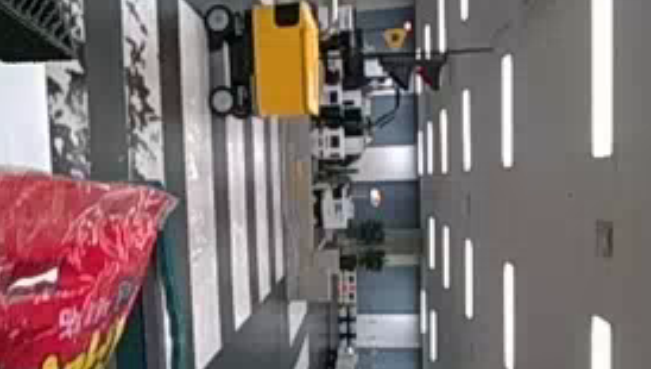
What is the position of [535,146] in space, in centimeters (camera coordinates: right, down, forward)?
(202.6, -36.0, 529.2)

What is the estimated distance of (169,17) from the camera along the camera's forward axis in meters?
2.795

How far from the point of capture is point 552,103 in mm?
4827

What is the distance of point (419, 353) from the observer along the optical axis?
13.384 m

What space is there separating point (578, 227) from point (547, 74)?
58.92 inches

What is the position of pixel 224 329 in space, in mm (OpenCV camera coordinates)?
(-733, 1048, 3606)

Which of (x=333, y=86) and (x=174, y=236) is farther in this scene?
(x=333, y=86)

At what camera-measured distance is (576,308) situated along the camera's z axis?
4.299m

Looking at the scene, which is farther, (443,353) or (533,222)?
(443,353)

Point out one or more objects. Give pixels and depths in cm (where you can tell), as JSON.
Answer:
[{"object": "yellow wheeled cart", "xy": [286, 65], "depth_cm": 345.7}, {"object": "red snack bag", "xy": [5, 279]}, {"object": "striped floor", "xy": [200, 194], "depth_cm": 320.8}, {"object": "slotted crate", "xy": [172, 351]}]

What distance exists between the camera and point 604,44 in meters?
3.765

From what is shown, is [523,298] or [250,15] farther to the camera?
[523,298]

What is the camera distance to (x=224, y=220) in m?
3.722

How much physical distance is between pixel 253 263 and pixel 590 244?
270.3 centimetres

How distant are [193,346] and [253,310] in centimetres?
162.7

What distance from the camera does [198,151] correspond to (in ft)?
10.424

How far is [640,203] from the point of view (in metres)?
3.357

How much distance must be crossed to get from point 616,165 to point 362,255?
10.155 meters
